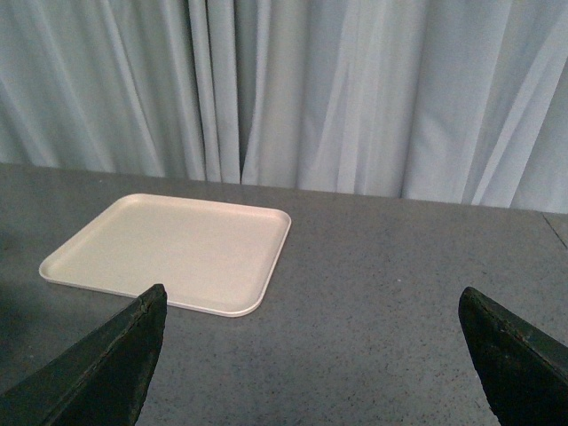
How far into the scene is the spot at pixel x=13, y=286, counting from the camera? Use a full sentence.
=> In camera coordinates, the spot at pixel x=13, y=286 has a depth of 0.456 m.
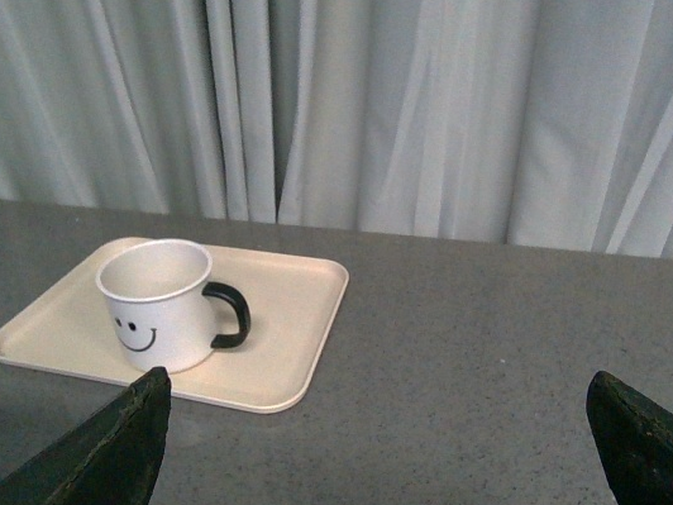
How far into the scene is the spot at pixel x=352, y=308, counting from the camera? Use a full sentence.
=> In camera coordinates, the spot at pixel x=352, y=308 has a depth of 0.529 m.
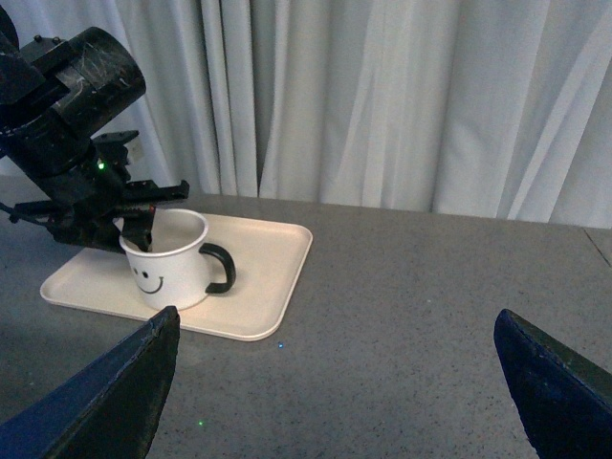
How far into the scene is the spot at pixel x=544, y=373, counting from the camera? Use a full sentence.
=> In camera coordinates, the spot at pixel x=544, y=373 has a depth of 0.081 m.
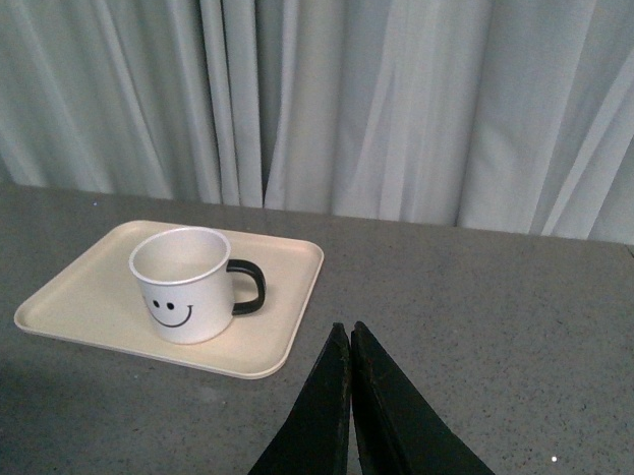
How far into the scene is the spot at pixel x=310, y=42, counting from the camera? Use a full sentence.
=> In camera coordinates, the spot at pixel x=310, y=42 has a depth of 0.507 m.
